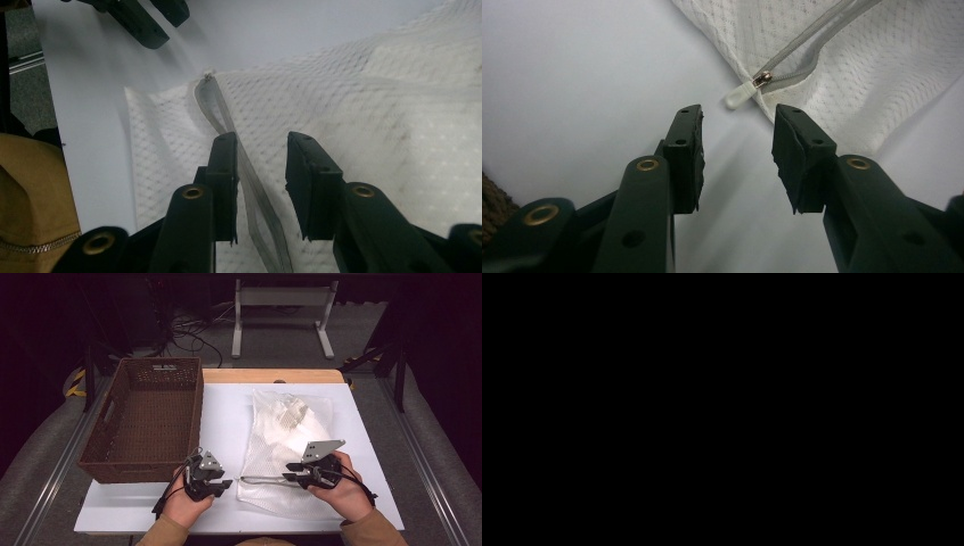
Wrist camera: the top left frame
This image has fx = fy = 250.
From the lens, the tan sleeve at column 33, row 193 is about 21.9 centimeters away.
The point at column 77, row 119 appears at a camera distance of 21.3 centimeters.
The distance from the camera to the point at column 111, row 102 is 22.0 centimeters.
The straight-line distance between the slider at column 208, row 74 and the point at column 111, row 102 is 9.0 centimeters.
